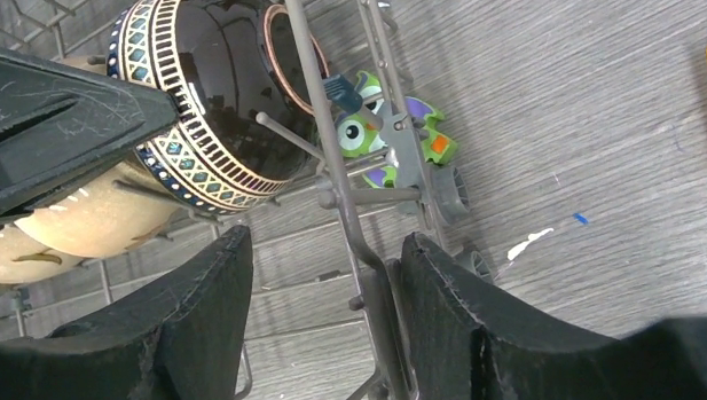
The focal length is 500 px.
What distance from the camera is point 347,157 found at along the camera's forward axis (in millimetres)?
292

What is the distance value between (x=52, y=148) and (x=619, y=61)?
0.834 feet

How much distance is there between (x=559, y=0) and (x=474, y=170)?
0.097 m

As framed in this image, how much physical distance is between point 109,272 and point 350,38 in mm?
268

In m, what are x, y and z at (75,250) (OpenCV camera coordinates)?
(-0.148, 0.027, 0.257)

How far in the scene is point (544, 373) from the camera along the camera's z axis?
50 millimetres

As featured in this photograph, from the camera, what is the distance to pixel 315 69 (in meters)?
0.141

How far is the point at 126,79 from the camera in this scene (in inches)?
7.48

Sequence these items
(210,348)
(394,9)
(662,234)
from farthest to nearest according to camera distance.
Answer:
(394,9) > (662,234) > (210,348)

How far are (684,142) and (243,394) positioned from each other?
30.0 cm

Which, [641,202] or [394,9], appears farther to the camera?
[394,9]

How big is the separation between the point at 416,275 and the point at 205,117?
0.114 meters

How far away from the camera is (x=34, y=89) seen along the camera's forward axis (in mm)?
169

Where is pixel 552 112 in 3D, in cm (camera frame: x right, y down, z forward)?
(10.3, -4.5, 25.8)

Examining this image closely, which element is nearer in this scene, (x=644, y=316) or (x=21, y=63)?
(x=21, y=63)

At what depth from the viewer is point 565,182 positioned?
0.256 meters

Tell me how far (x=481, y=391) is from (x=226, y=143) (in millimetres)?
153

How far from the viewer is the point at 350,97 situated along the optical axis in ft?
0.616

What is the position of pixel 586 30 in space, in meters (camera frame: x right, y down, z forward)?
(0.117, -0.086, 0.251)

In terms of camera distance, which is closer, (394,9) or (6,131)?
(6,131)

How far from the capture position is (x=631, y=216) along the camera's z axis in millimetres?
244

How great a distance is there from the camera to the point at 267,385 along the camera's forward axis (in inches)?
13.18

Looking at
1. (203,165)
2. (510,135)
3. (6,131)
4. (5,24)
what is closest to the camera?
(6,131)
